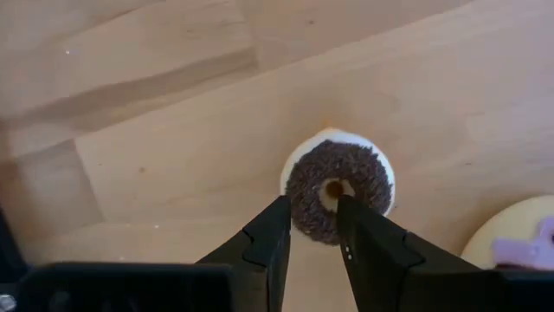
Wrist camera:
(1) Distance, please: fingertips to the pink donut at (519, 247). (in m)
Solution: About 0.112 m.
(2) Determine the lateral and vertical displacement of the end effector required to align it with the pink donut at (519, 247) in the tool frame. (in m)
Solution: Right 0.107 m / down 0.031 m.
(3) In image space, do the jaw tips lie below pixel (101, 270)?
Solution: No.
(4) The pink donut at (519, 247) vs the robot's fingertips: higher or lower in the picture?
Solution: Lower.
